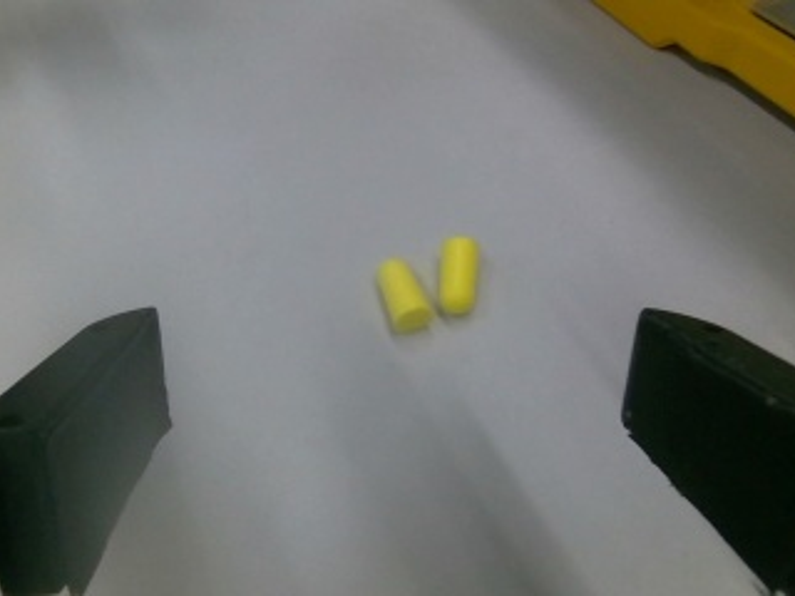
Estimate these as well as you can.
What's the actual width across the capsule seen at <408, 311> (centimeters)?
1.2 centimeters
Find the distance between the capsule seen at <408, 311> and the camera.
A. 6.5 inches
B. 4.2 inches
A. 6.5 inches
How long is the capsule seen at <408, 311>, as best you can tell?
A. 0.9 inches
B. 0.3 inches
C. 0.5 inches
A. 0.9 inches
